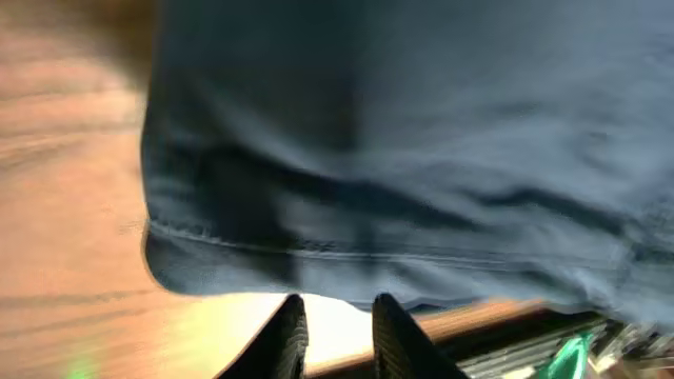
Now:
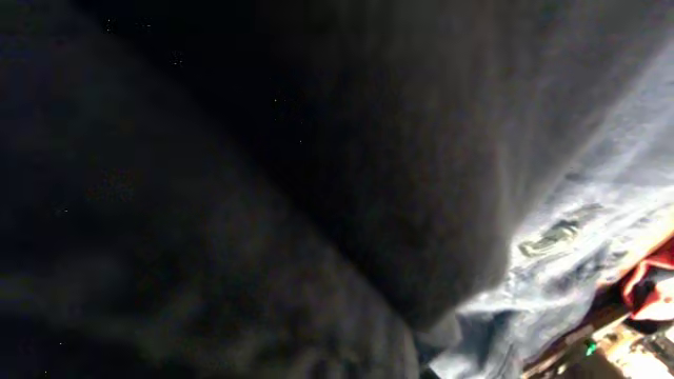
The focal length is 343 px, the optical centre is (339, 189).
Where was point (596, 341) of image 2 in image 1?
out of view
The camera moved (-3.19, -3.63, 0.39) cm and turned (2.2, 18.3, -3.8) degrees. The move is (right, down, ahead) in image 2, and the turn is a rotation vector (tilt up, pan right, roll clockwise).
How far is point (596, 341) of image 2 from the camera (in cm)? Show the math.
Match in image 1: out of view, so can't triangulate
Estimated depth ≈ 33.5 cm
